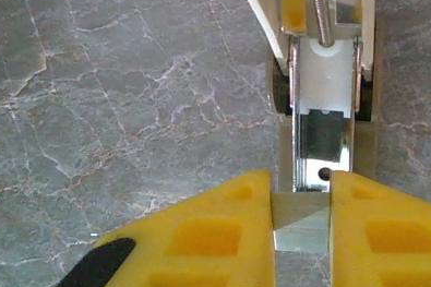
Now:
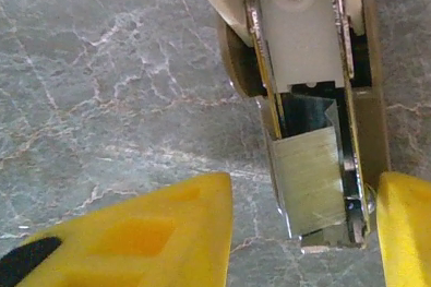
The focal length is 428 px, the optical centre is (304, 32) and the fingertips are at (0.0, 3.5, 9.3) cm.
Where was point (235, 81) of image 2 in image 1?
[272, 100]
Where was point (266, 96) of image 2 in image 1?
[290, 115]
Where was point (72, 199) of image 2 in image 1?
[135, 209]
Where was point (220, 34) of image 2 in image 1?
[268, 63]
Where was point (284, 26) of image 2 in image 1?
[313, 65]
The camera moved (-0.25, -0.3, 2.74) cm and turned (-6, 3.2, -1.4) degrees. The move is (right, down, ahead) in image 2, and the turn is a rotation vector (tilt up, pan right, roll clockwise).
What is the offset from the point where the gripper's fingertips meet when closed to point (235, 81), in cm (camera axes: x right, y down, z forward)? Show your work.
In image 1: (272, 100)
Lens distortion: small
Without the rotation = (272, 100) rotated by (6, -3.2, 1.4) degrees = (247, 54)
Parallax in y = 54 - 81 = -27 px
Pixels from centre = 54 - 32 = 22 px
Depth = (focal length · move down - pixels from centre · move ahead) / parallax = (428 · (-0.3) - 22 · 2.74) / (-27) = (-128.4 - 60.28) / (-27) = -188.68 / (-27) = 7.0 cm
Right of the camera = (x - centre x) · depth / focal length = (235 - 304) · 7.0 / 428 = -1.1 cm
Down from the camera = (y - centre y) · depth / focal length = (81 - 32) · 7.0 / 428 = 0.8 cm
From the fingertips = (right, down, depth) - fingertips = (-1.1, 0.8, 7.0) - (0.0, 3.5, 9.3) = (-1.1, -2.7, -2.3) cm
If I closed now, would that point be between the fingertips? no
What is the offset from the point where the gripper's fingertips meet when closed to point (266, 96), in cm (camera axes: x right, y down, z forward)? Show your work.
In image 1: (290, 115)
Lens distortion: small
Without the rotation = (290, 115) rotated by (6, -3.2, 1.4) degrees = (265, 69)
Parallax in y = 69 - 96 = -27 px
Pixels from centre = 69 - 32 = 37 px
Depth = (focal length · move down - pixels from centre · move ahead) / parallax = (428 · (-0.3) - 37 · 2.74) / (-27) = (-128.4 - 101.38) / (-27) = -229.78 / (-27) = 8.5 cm
Right of the camera = (x - centre x) · depth / focal length = (266 - 304) · 8.5 / 428 = -0.8 cm
Down from the camera = (y - centre y) · depth / focal length = (96 - 32) · 8.5 / 428 = 1.3 cm
From the fingertips = (right, down, depth) - fingertips = (-0.8, 1.3, 8.5) - (0.0, 3.5, 9.3) = (-0.8, -2.2, -0.8) cm
If I closed now, would that point be between the fingertips? no
